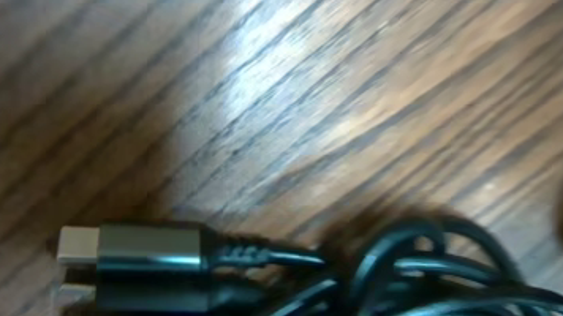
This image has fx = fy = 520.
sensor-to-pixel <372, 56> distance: 12cm.
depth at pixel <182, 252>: 11cm.
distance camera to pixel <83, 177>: 11cm.
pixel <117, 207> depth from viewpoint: 12cm.
